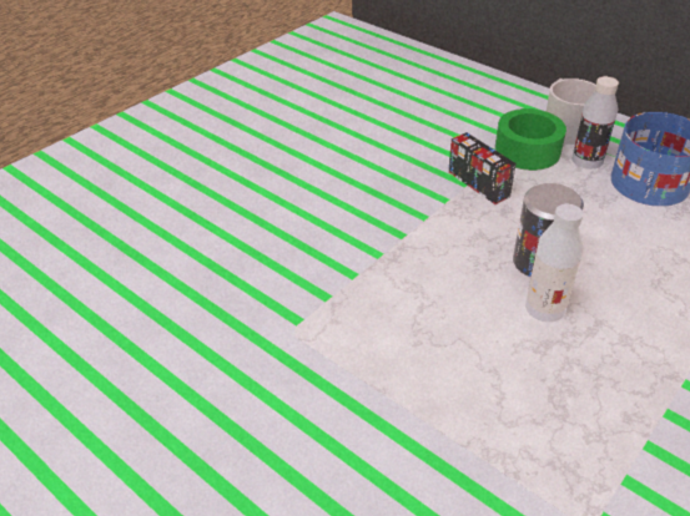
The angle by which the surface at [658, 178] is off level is 90 deg.
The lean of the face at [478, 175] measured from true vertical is 0 deg.
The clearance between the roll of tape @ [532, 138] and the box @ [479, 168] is 0.06 meters.
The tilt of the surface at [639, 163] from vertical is 0 deg.
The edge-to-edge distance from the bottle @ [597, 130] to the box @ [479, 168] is 0.15 meters.
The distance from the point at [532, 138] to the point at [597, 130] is 0.10 meters.
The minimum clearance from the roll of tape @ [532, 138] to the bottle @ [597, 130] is 0.02 meters.
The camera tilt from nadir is 48 deg.
